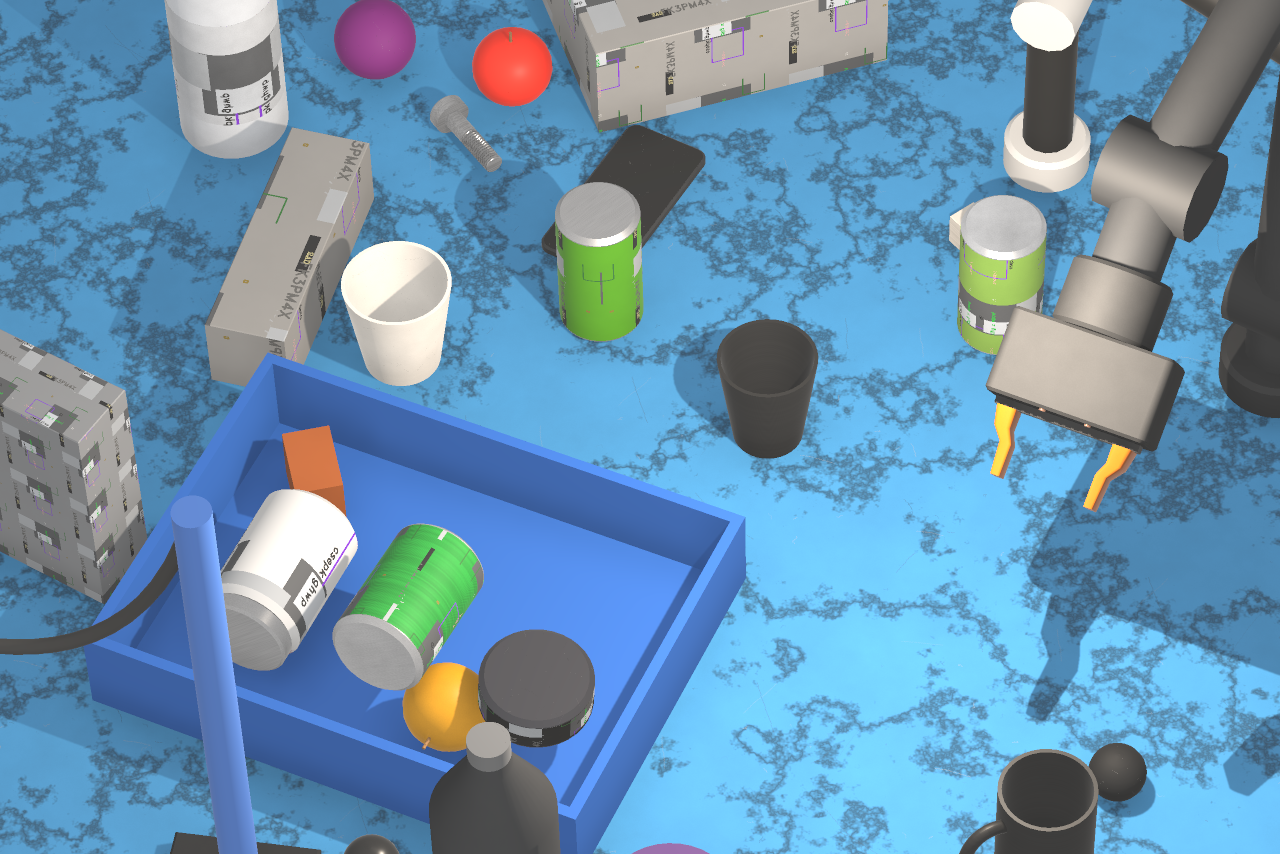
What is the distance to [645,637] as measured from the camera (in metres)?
4.106

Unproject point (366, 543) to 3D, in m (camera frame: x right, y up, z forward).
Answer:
(-0.208, -0.089, 4.168)

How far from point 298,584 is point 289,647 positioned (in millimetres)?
47

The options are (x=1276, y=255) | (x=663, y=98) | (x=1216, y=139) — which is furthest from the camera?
(x=663, y=98)

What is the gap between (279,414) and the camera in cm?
423.5

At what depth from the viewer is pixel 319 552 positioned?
4079 millimetres

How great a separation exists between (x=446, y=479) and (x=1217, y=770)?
2.089 feet

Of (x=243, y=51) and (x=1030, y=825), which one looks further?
(x=243, y=51)

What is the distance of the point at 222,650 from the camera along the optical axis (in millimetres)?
3745

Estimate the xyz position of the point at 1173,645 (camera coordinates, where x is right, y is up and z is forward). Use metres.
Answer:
(0.399, -0.163, 4.094)

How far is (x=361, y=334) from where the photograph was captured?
422.5 centimetres

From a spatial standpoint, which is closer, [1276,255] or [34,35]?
[1276,255]

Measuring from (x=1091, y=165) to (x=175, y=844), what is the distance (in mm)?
963

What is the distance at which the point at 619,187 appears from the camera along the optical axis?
423.1 centimetres

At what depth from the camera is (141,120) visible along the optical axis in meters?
4.450

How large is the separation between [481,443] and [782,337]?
24.8 centimetres

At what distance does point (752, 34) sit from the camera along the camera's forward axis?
4399mm
